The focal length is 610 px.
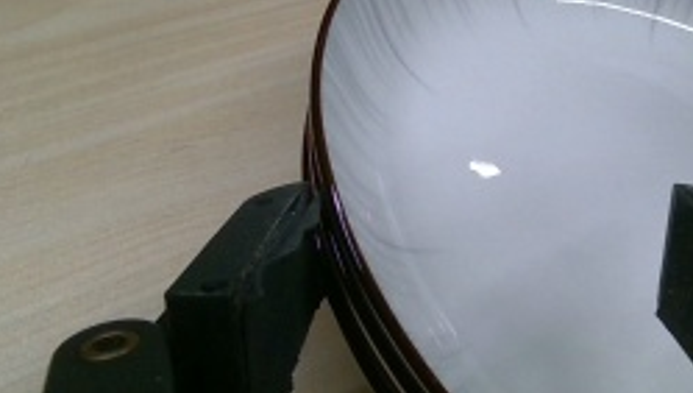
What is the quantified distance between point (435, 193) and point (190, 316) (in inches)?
2.86

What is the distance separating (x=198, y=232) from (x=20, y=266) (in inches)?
1.38

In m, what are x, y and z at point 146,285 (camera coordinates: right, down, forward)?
(-0.042, 0.019, 0.137)

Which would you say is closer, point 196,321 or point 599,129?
point 196,321

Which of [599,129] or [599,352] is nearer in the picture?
[599,352]

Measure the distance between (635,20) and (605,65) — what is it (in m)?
0.02

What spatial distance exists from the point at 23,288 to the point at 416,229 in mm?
81

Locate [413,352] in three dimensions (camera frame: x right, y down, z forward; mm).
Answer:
(8, 19, 73)

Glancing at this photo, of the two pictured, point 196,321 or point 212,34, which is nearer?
point 196,321

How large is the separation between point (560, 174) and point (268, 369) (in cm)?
10.9

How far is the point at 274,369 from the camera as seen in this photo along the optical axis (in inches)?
2.99

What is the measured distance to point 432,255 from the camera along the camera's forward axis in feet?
0.39

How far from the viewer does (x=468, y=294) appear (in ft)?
0.39

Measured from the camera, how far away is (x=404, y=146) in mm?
131

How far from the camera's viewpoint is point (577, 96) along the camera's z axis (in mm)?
171

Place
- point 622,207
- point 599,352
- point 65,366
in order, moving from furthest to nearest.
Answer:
1. point 622,207
2. point 599,352
3. point 65,366

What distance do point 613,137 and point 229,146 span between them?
10.8 cm

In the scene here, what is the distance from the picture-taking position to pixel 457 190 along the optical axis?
0.442ft

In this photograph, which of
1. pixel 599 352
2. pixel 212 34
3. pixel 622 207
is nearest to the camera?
pixel 599 352

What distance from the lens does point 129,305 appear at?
135 millimetres

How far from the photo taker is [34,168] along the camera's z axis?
15.0cm

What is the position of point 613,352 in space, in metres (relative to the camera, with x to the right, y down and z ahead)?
(0.057, 0.033, 0.122)

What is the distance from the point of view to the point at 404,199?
0.406ft
